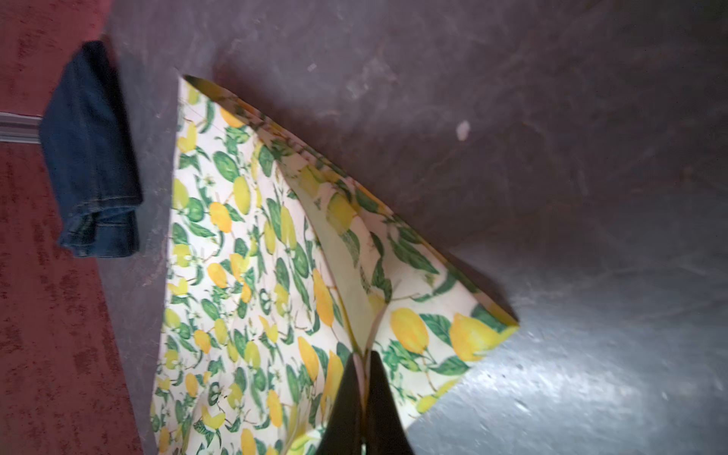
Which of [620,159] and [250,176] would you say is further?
[250,176]

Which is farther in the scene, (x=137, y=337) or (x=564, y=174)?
(x=137, y=337)

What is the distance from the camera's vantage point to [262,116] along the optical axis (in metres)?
0.174

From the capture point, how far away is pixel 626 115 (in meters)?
0.088

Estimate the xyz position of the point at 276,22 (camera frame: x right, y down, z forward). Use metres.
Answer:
(-0.054, -0.121, 0.166)

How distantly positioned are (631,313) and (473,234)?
0.059 meters

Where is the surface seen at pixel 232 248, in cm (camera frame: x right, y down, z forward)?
(-9.8, 2.0, 19.8)

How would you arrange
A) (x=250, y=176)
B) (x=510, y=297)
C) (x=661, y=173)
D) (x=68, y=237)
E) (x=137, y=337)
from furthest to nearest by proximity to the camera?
(x=137, y=337) > (x=68, y=237) > (x=250, y=176) > (x=510, y=297) > (x=661, y=173)

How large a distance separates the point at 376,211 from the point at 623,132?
0.100m

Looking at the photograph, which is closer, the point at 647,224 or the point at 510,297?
the point at 647,224

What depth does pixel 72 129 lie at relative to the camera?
0.299m

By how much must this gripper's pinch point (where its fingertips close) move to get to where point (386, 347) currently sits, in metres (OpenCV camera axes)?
(0.015, 0.011, 0.039)

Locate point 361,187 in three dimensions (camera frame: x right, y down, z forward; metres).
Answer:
(0.001, -0.018, 0.146)

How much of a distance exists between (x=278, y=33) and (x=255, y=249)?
134 mm

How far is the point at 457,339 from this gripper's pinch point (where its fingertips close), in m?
0.053

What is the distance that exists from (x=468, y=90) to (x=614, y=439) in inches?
5.71

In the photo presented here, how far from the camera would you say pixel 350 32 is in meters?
0.139

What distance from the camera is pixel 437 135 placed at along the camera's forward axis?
122mm

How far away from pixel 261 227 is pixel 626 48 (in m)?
0.182

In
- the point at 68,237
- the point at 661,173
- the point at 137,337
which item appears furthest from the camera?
the point at 137,337

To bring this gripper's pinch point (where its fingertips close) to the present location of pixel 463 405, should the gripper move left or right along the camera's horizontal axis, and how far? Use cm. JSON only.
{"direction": "right", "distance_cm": 5.5}

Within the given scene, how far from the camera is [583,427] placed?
0.106 meters

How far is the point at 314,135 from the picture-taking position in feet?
0.531

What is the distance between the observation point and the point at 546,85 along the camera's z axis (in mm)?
98

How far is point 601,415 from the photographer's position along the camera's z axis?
0.336 feet

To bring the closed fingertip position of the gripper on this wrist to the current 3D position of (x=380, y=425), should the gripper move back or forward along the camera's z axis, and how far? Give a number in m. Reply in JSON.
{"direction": "back", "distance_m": 0.032}
